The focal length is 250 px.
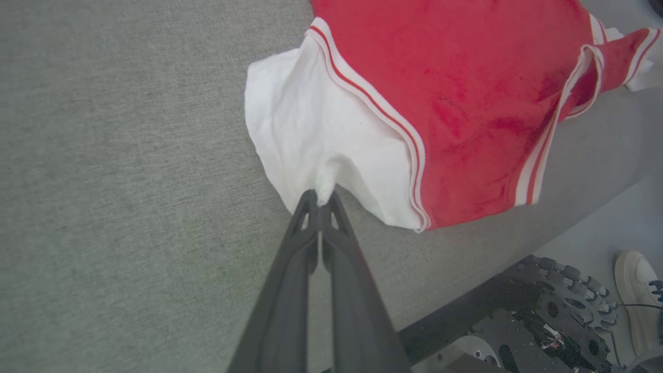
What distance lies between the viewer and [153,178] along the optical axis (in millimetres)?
136

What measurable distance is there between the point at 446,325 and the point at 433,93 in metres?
0.272

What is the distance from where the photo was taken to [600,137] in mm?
248

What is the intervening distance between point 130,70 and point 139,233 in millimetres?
97

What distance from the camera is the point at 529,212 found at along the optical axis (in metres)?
0.206

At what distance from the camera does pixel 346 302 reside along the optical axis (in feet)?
0.204

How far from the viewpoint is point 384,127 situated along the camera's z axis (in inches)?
6.52

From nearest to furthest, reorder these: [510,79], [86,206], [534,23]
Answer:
[86,206] → [510,79] → [534,23]

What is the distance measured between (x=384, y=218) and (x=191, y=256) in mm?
112

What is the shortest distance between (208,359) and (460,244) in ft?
0.570

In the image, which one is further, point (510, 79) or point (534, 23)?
point (534, 23)

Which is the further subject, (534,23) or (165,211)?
(534,23)

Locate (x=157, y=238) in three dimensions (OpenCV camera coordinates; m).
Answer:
(-0.092, 0.032, 0.132)

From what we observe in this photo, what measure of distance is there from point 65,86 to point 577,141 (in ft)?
1.325

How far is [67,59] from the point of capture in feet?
0.457

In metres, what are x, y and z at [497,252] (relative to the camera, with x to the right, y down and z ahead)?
(0.130, 0.057, 0.193)

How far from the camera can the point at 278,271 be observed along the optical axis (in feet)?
0.220

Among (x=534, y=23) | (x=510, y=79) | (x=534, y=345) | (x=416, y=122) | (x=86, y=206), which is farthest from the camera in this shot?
(x=534, y=345)

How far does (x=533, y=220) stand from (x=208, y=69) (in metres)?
0.273

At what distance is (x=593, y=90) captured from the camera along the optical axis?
0.206 meters

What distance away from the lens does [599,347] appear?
263 mm

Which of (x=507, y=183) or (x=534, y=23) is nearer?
(x=507, y=183)

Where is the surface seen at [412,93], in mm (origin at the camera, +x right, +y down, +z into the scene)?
(61, -63, 187)
